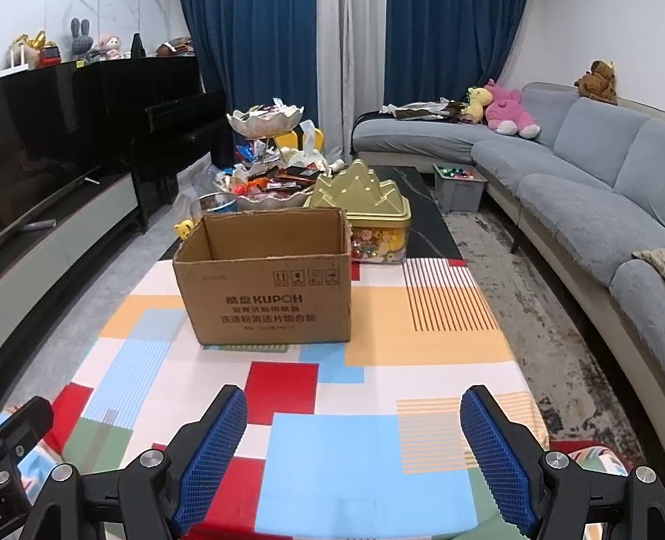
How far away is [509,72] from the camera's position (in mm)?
2380

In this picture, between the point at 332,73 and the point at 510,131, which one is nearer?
the point at 510,131

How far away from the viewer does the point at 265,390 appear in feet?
1.397

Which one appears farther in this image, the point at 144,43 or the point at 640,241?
the point at 144,43

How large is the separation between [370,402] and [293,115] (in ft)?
2.244

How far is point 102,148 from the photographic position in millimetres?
1657

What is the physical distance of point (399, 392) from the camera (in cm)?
41.5

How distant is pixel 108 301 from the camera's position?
1312 millimetres

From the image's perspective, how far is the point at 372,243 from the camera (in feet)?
2.154

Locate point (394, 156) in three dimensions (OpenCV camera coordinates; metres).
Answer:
(0.384, -0.720, 2.061)

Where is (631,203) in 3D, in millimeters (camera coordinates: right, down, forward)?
(1297, -327, 1064)

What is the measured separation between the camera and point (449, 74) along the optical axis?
8.029ft

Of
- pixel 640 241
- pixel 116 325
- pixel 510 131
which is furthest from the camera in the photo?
pixel 510 131

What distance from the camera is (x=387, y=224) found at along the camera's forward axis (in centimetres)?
62.5

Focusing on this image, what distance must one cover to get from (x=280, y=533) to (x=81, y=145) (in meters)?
2.132

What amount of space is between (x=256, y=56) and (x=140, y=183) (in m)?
1.446

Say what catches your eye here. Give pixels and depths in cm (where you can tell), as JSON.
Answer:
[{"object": "open-topped cardboard box", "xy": [266, 295], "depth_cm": 44.4}, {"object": "tiered snack stand", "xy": [266, 156]}, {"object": "grey sofa", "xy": [655, 200]}, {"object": "gold tin", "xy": [365, 206], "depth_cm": 63.0}]

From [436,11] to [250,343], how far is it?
2961 millimetres
